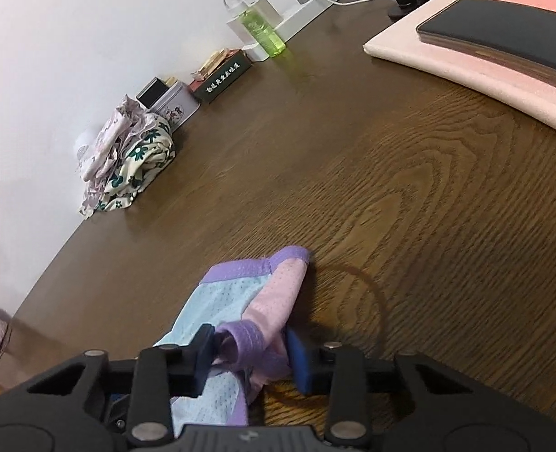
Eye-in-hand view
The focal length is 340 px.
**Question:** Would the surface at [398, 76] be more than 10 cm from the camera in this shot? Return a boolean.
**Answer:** true

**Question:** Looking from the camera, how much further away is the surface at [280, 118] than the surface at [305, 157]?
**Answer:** 7.2 cm

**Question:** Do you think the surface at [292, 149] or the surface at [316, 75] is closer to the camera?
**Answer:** the surface at [292, 149]

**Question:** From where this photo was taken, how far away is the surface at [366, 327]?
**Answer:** 14.9 cm

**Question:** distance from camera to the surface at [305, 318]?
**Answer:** 17.2 cm

